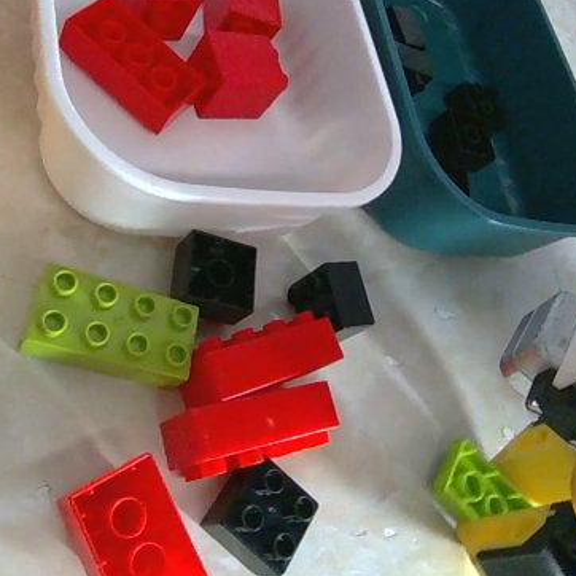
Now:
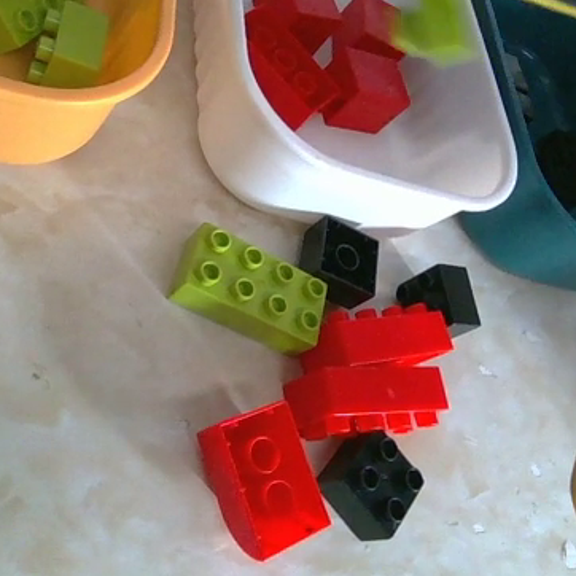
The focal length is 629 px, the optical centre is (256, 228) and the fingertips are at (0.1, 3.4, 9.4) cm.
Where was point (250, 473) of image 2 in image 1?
[113, 541]
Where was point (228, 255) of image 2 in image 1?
[76, 297]
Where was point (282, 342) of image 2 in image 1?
[153, 379]
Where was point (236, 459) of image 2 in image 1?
[93, 531]
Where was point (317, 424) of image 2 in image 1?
[192, 467]
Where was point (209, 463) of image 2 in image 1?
[71, 533]
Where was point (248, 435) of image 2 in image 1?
[108, 499]
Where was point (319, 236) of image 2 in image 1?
[186, 254]
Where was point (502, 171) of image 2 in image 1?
[384, 156]
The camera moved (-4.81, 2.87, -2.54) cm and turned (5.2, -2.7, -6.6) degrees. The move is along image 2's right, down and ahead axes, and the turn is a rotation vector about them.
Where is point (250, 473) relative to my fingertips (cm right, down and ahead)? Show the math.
Same point in image 1: (113, 541)
Lens distortion: small
Without the rotation = (113, 541) rotated by (-5.2, 2.7, 6.6) degrees = (98, 594)
Shift in x = 98 - 250 = -152 px
Pixels from centre = 98 - 256 = -158 px
Depth = (focal length * move right - pixels from centre * move ahead) / shift = (629 * (-4.81) - (-158) * (-2.54)) / (-152) = (-3025.49 - 401.32) / (-152) = -3426.81 / (-152) = 22.5 cm
Right of the camera = (x - centre x) * depth / focal length = (250 - 256) * 22.5 / 629 = -0.2 cm
Down from the camera = (y - centre y) * depth / focal length = (473 - 228) * 22.5 / 629 = 8.8 cm
Offset = (right, down, depth) - fingertips = (-0.2, 8.8, 22.5) - (0.1, 3.4, 9.4) = (-0.3, 5.4, 13.1) cm
Would the fingertips close on that exact spot? no
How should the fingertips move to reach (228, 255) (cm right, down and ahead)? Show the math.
Same point in image 1: (76, 297)
Lens distortion: small
Without the rotation = (76, 297) rotated by (-5.2, 2.7, 6.6) degrees = (96, 335)
Shift in x = 96 - 228 = -132 px
Pixels from centre = 96 - 256 = -160 px
Depth = (focal length * move right - pixels from centre * move ahead) / shift = (629 * (-4.81) - (-160) * (-2.54)) / (-132) = (-3025.49 - 406.4) / (-132) = -3431.89 / (-132) = 26.0 cm
Right of the camera = (x - centre x) * depth / focal length = (228 - 256) * 26.0 / 629 = -1.2 cm
Down from the camera = (y - centre y) * depth / focal length = (255 - 228) * 26.0 / 629 = 1.1 cm
Offset = (right, down, depth) - fingertips = (-1.2, 1.1, 26.0) - (0.1, 3.4, 9.4) = (-1.3, -2.3, 16.6) cm
Would the fingertips close on that exact spot? no
